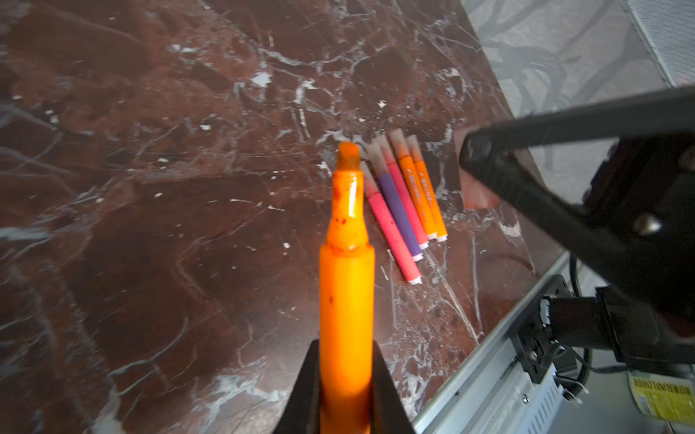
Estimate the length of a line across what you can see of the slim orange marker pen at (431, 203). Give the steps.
True size ≈ 13.3 cm
Edges: (410, 135), (443, 241)
Size in pixels = √((443 − 410)² + (241 − 135)²) = 111 px
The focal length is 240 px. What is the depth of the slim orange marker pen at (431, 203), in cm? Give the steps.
Depth = focal length × true size ÷ size in pixels = 240 × 13.3 ÷ 111 = 28.8 cm
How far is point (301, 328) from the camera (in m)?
0.196
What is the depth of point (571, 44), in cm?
51.0
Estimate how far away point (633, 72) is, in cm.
45.7
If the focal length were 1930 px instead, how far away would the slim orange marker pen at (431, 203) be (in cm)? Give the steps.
Depth = focal length × true size ÷ size in pixels = 1930 × 13.3 ÷ 111 = 231.3 cm
